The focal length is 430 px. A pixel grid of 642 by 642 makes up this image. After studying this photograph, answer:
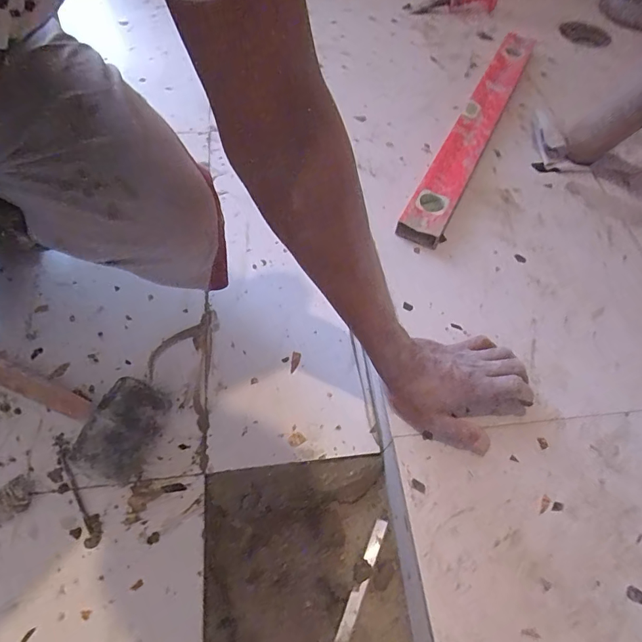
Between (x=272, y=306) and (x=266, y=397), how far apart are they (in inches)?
5.16

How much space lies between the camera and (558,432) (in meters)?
0.458

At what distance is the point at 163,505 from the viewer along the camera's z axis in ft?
1.519

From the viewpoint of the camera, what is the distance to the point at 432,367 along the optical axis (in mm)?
449

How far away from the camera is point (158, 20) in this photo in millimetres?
917

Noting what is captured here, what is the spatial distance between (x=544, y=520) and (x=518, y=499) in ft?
0.093

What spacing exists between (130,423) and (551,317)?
0.500 metres

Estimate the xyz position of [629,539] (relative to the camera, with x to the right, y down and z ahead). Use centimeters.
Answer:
(29.4, 20.9, 41.3)

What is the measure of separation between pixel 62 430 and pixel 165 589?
21.5cm

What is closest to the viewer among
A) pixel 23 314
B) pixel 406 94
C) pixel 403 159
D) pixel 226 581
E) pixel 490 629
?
pixel 490 629

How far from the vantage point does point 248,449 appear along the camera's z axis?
1.636ft

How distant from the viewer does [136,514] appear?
1.499 feet

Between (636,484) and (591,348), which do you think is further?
(591,348)

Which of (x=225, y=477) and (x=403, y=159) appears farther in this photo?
(x=403, y=159)

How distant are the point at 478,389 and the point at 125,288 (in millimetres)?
477

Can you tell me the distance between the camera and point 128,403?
445mm

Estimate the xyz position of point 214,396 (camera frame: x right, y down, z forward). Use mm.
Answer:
(-130, 92, 530)

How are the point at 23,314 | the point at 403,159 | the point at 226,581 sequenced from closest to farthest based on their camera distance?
the point at 226,581 < the point at 23,314 < the point at 403,159

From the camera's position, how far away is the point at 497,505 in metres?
0.422

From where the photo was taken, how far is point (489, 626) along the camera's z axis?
0.371 meters

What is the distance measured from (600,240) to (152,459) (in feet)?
2.148

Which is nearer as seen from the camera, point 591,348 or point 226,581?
point 226,581

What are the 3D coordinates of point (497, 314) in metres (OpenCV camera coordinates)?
(0.218, -0.008, 0.534)
